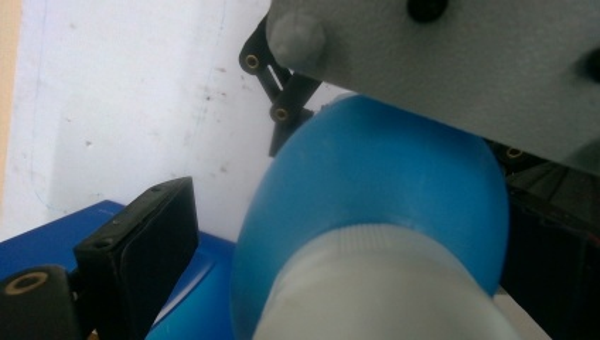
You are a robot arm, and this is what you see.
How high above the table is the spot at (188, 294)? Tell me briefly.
Its height is 10.5 cm.
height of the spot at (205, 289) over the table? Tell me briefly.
It's 9.2 cm up.
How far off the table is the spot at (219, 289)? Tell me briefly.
Its height is 8.5 cm.
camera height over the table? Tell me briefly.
It's 31.9 cm up.
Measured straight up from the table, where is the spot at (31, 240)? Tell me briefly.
It's 10.4 cm up.
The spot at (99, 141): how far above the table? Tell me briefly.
It's 0.0 cm up.
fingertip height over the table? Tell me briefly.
The tips are 21.0 cm up.
